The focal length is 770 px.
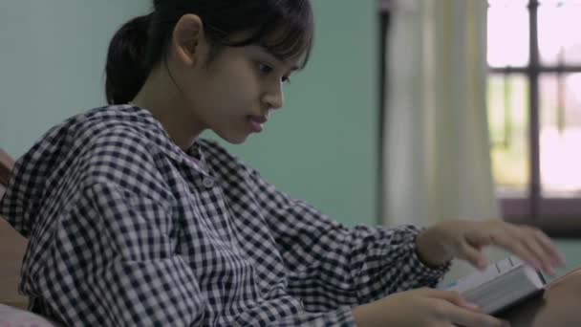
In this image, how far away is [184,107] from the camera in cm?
103

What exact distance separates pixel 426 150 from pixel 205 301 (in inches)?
77.5

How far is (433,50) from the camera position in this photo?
106 inches

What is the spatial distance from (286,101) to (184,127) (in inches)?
69.0

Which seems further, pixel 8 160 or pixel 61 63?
pixel 61 63

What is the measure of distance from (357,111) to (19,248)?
1.63 m

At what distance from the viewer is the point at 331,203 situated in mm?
2812

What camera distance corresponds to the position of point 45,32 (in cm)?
170

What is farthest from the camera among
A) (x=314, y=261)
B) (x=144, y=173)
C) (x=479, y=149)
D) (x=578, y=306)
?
(x=479, y=149)

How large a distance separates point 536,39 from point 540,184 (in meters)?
0.55

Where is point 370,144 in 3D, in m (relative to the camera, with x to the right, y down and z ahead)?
(0.29, -0.07, 2.79)

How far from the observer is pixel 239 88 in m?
0.99

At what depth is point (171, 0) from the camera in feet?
3.47

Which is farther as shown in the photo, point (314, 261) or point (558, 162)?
point (558, 162)

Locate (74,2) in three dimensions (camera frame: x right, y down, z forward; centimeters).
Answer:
(-53, -40, 189)

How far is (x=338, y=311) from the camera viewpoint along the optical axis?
0.81 m

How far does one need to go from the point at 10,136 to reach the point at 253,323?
879 mm

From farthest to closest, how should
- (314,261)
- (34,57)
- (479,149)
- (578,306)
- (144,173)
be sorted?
(479,149), (34,57), (314,261), (578,306), (144,173)

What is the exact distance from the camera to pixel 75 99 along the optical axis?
75.0 inches

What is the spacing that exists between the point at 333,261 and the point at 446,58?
1.70m

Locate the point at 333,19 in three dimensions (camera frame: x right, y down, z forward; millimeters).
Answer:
(155, -526, 2803)

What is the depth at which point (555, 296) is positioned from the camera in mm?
976

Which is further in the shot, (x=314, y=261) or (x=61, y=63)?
(x=61, y=63)
